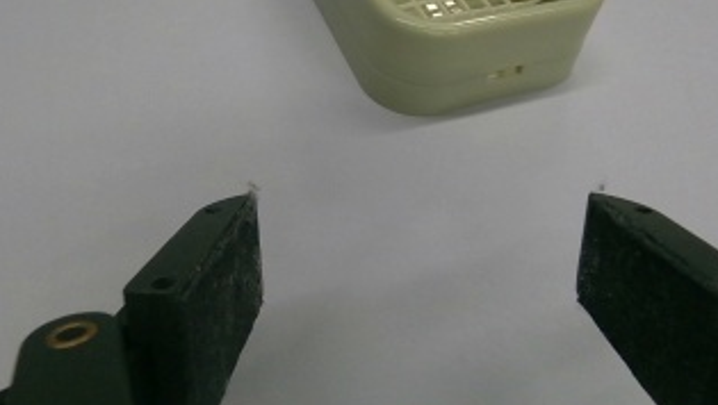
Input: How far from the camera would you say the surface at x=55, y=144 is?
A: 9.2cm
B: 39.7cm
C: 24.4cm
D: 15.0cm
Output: D
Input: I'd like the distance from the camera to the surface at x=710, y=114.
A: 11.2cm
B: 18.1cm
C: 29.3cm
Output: B
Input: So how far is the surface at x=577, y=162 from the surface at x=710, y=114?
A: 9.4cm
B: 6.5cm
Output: B
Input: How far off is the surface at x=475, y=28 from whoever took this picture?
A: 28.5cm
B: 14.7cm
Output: B
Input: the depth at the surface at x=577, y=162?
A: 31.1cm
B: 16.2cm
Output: B
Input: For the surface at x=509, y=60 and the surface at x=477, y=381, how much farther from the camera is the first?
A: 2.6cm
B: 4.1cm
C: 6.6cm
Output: B
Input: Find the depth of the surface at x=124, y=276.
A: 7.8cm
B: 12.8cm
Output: B
